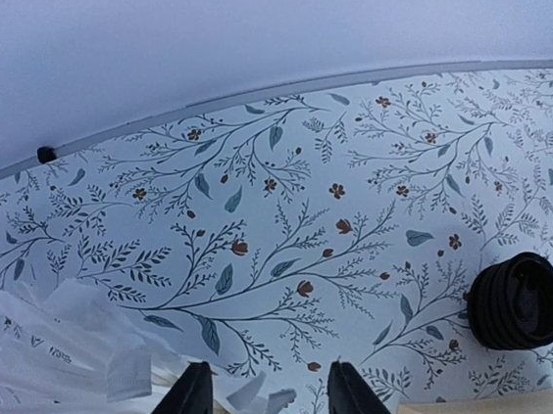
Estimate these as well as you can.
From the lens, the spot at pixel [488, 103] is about 16 in away.
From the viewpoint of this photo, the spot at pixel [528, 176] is 14 in away.
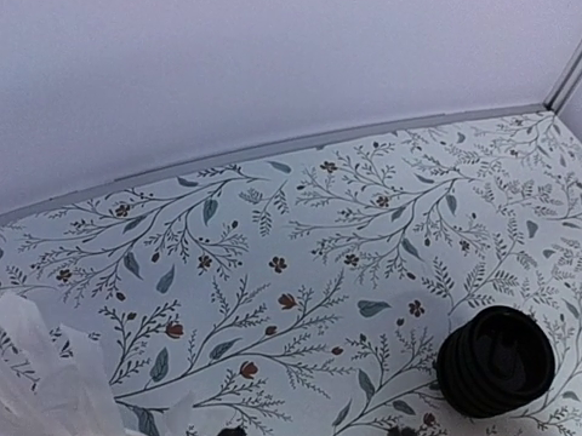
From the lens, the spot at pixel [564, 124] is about 27 in away.
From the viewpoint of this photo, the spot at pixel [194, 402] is 12 in away.
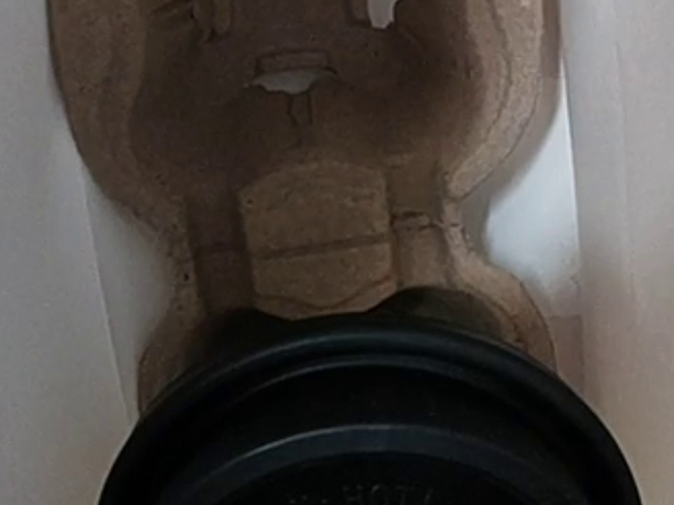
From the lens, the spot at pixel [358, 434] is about 3 in away.
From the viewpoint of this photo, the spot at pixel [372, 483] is 3 in away.
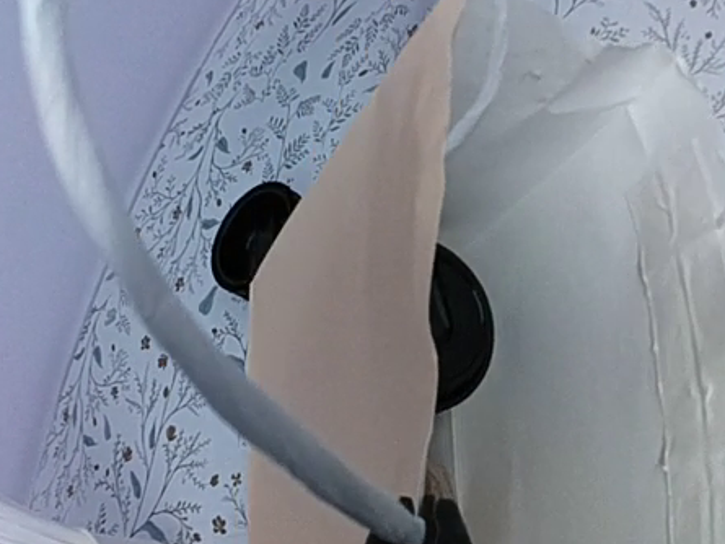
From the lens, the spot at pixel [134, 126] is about 26 in away.
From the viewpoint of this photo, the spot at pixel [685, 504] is 10 in away.
